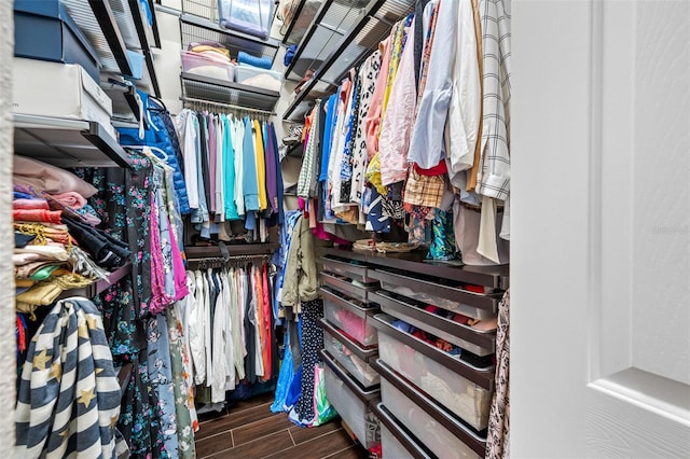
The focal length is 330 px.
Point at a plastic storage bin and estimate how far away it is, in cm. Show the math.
Position in the image: (439, 294)
Edge pixels: (370, 274), (497, 310)
Apparent span = √((497 − 370)² + (310 − 274)²) = 132 px
True span ≈ 45.3 cm
Distance from the camera = focal length × true span / apparent span = 330 × 45.3 / 132 = 113.2 cm
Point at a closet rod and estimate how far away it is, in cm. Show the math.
Position in the image: (222, 106)
Edge pixels: (180, 99), (275, 113)
Apparent span = √((275 − 180)² + (113 − 99)²) = 96 px
True span ≈ 62.5 cm
Distance from the camera = focal length × true span / apparent span = 330 × 62.5 / 96 = 214.8 cm
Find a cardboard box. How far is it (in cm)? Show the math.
Position in the image: (59, 92)
Edge pixels: (14, 77), (111, 110)
Apparent span = √((111 − 14)² + (110 − 77)²) = 102 px
True span ≈ 26.0 cm
Distance from the camera = focal length × true span / apparent span = 330 × 26.0 / 102 = 84.1 cm
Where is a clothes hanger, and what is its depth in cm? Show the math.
Position in the image: (151, 151)
Edge pixels: (122, 145), (167, 155)
Apparent span = √((167 − 122)² + (155 − 145)²) = 46 px
True span ≈ 23.5 cm
Distance from the camera = focal length × true span / apparent span = 330 × 23.5 / 46 = 168.6 cm
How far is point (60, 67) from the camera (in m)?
0.841
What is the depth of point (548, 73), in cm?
59.7
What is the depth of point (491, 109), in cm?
92.5
